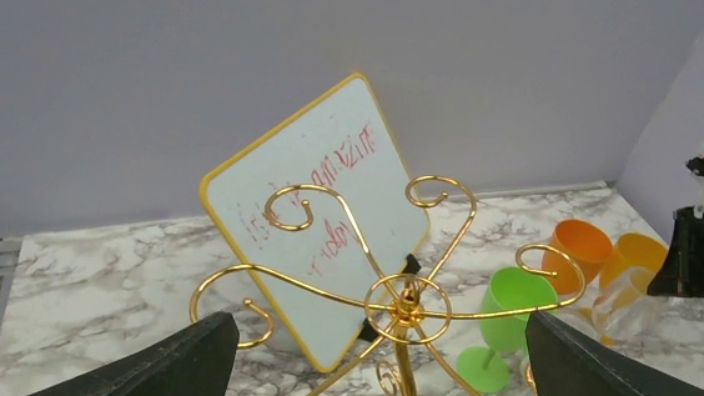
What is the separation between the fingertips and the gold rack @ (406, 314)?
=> Approx. 17.1 cm.
